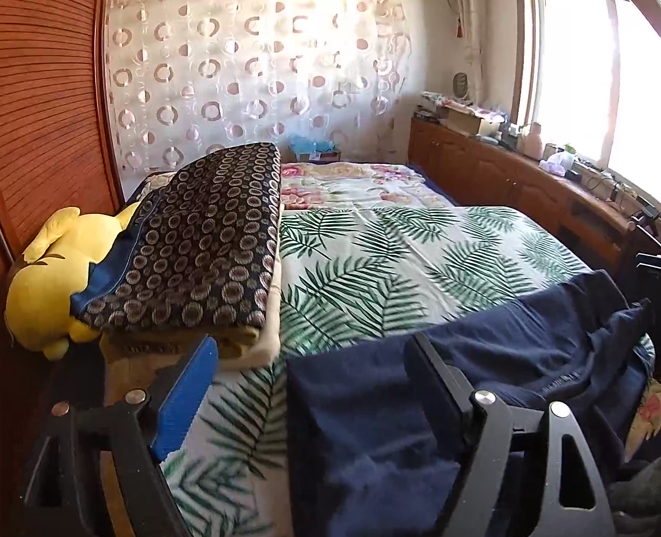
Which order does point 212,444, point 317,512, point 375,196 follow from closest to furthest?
1. point 317,512
2. point 212,444
3. point 375,196

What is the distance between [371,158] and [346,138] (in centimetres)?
25.9

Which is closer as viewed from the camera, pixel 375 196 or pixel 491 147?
pixel 375 196

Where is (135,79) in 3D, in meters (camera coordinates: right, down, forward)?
(-1.240, -1.236, 1.257)

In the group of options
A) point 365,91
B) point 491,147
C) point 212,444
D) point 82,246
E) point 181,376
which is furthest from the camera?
point 365,91

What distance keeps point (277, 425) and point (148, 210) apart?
28.0 cm

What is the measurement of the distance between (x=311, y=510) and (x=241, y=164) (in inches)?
13.70

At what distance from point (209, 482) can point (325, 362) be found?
0.124 metres

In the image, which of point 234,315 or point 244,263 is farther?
point 244,263

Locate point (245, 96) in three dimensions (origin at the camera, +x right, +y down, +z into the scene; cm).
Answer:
(-55.0, -114.5, 162.4)

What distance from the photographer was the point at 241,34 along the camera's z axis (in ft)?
4.394

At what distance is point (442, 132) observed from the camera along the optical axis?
1.770m

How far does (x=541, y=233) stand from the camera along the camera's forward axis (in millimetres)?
460

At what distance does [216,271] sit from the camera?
8.04 inches

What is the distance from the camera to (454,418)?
0.228 ft

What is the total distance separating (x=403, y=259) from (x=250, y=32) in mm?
1898

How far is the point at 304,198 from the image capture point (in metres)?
1.135

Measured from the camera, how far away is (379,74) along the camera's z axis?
1.738 metres

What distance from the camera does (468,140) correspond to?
5.134 ft

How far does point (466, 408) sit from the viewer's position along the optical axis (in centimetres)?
6.9

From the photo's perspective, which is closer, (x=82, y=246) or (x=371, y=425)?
(x=371, y=425)

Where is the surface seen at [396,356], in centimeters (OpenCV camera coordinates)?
(5.2, 6.8, 21.5)

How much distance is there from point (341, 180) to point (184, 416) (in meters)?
1.340
